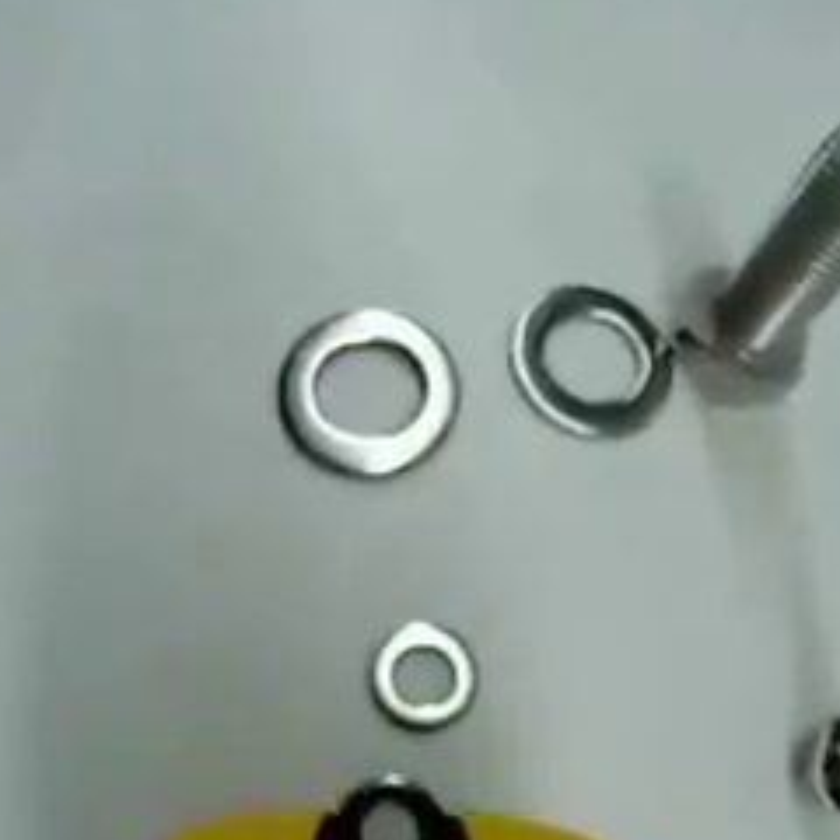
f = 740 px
Suppose a toss meant for the silver washer seen at column 355, row 453 hit the small washer seen at column 596, row 418 instead. Did it go wide to the right or left of the target, as seen by the camera?
Answer:
Right
In this photo, which way should my eyes move to go from the silver washer seen at column 355, row 453 to the small washer seen at column 596, row 418, right or left?
Answer:
Right
